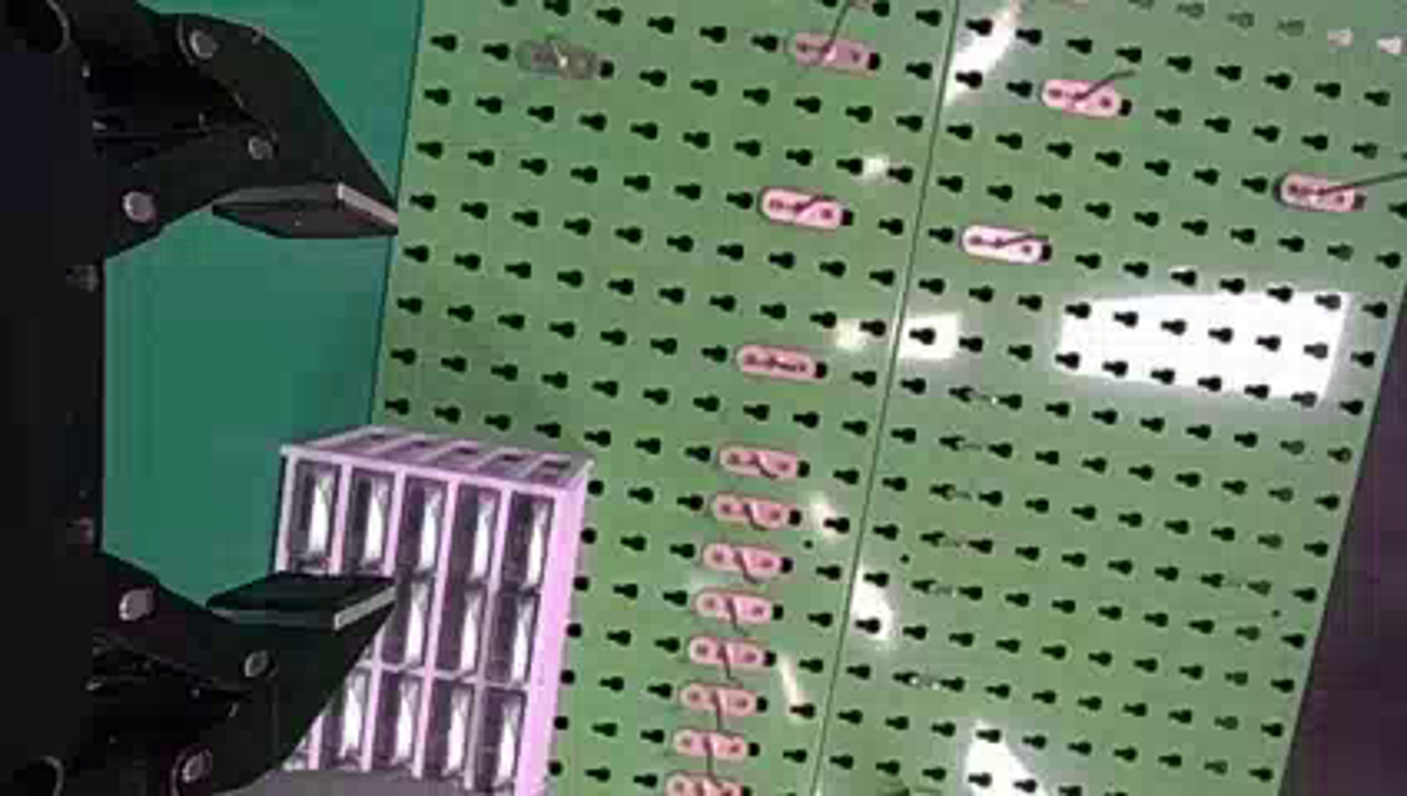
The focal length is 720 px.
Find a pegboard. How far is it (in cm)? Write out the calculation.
Pixel: (1073, 432)
Edge pixels: (383, 397), (1375, 397)
Size in the image = 1375 − 383 = 992 px
Real size ≈ 98.2 cm
Distance = focal length × real size / size in the image = 720 × 98.2 / 992 = 71.3 cm
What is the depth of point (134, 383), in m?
0.39
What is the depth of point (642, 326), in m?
0.69
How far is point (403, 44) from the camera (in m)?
0.64
